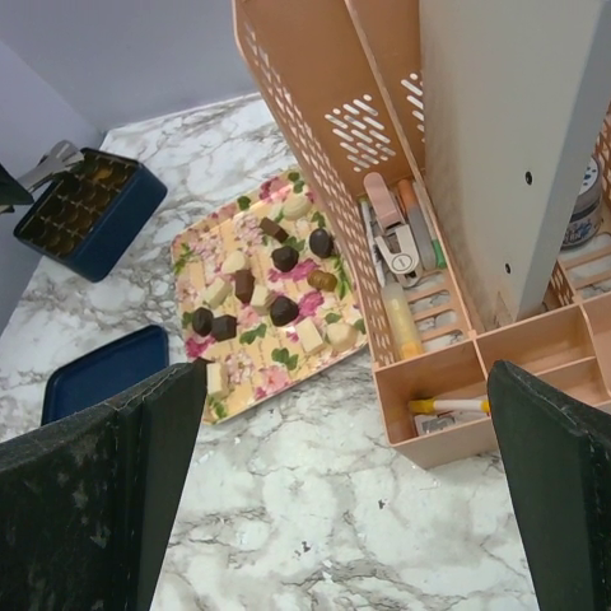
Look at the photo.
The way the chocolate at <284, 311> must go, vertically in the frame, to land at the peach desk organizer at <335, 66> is up.
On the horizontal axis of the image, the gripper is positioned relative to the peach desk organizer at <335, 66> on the right.
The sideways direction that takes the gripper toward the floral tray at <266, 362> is left.
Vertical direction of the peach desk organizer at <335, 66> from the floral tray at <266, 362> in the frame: up
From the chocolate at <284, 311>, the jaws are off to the right as seen in the photo.
